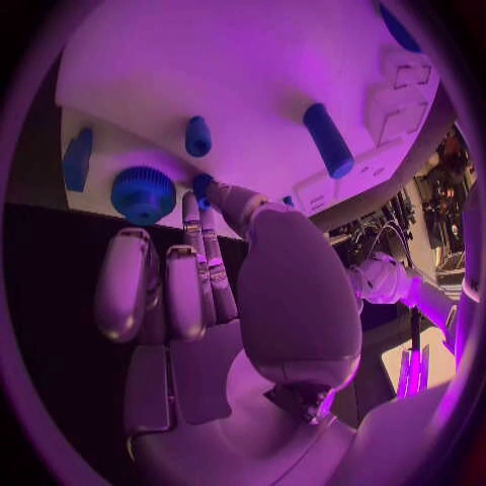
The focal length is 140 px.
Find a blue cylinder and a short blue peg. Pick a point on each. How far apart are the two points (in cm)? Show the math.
Blue cylinder: pixel (328, 140), depth ≈ 5.9 cm
Short blue peg: pixel (197, 135), depth ≈ 5.8 cm
Offset in the image plane ≈ 7.1 cm
Depth offset = 5.9 - 5.8 = 0.1 cm
Total distance = √(offset in the image plane² + depth offset²) = √(7.1² + 0.1²) = 7.1 cm
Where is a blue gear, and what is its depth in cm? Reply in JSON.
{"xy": [143, 193], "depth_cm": 9.2}
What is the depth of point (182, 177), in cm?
10.7
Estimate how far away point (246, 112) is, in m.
0.067
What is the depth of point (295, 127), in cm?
7.9
